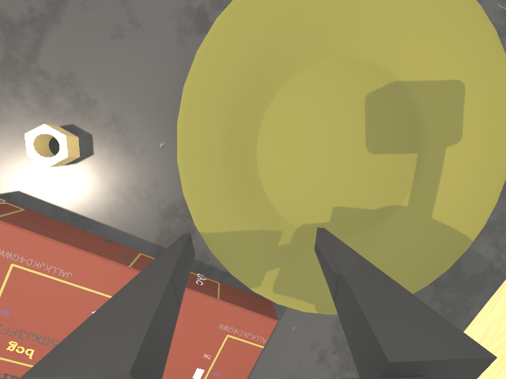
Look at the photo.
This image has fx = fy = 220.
In the wrist-mounted camera's frame, is an up or a down shift needed to point at the box at (x=86, y=275)? Use a full sentence.
To point right at the box at (x=86, y=275), the image-frame shift for the gripper is down.
Is the box at (x=86, y=275) right of the gripper or left of it? Use a full sentence.
Compared with the jaws, the box at (x=86, y=275) is off to the left.
Tell me the sideways distance I'd have to cover to line up with the plate at (x=343, y=138). (Unit: centimetres) Use a full sentence.
The horizontal offset in the image from the tool tip to the plate at (x=343, y=138) is 6cm right.
Tell me the sideways distance I'd have to cover to line up with the spot at (x=399, y=121). (Unit: centimetres) Use a full sentence.
The TCP must translate sideways to align with the spot at (x=399, y=121), by 10cm right.
What is the fingertip distance to the nut at (x=43, y=150), in centimetres? Use a full sentence.
The straight-line distance between the gripper tips and the nut at (x=43, y=150) is 12cm.
Which of the spot at (x=446, y=211) and the spot at (x=491, y=258) is closer to the fingertips? Use a full sentence.
Comparing distances from the fingertips to the spot at (x=491, y=258) and to the spot at (x=446, y=211), the shorter one belongs to the spot at (x=446, y=211).
Teleop check — nudging the hand 3cm forward, would it still be short of the plate at (x=343, y=138)? (yes/no)
yes
how far do the fingers have to go forward to get to the spot at (x=399, y=121)
(Unit: centimetres) Use a full sentence.
For the fingertips to be even with the spot at (x=399, y=121), the arm must advance 5cm.
